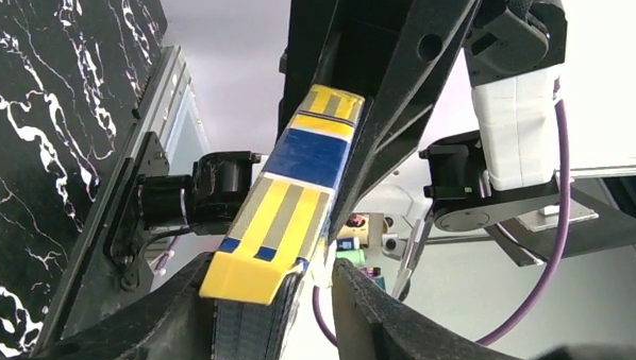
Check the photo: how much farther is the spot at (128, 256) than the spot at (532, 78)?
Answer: Approximately 0.160 m.
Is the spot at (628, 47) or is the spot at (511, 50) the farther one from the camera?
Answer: The spot at (628, 47).
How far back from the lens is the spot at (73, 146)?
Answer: Approximately 0.414 m.
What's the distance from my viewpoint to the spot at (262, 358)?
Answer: Approximately 0.111 m.
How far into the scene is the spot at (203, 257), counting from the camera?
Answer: Approximately 0.133 m.
